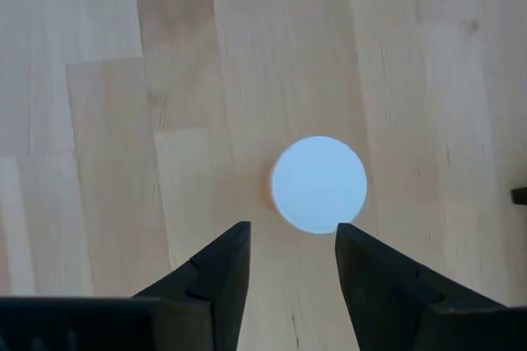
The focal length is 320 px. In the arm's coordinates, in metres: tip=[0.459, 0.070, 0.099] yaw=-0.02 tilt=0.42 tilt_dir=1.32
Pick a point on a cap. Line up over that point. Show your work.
Cap: pixel (319, 186)
Where the gripper would land: (265, 220)
Gap right in the picture ≈ 0.018 m
Gap up in the picture ≈ 0.018 m
Picture right, in the arm's axes = (cos(yaw), sin(yaw)) = (cos(-0.02), sin(-0.02)) = (1.000, -0.020)
Picture up, in the arm's axes = (-sin(yaw), cos(yaw)) = (0.020, 1.000)
Move = gap right × picture right + gap up × picture up = 0.018 × (1.000, -0.020) + 0.018 × (0.020, 1.000) = (0.018, 0.018) m
New position = tip + move = (0.459, 0.070) + (0.018, 0.018) = (0.477, 0.088) m
Distance to move = √(0.018² + 0.018²) = 0.025 m
Lined up before moving (within 0.02 m)? 0.025 ≥ 0.02, so no
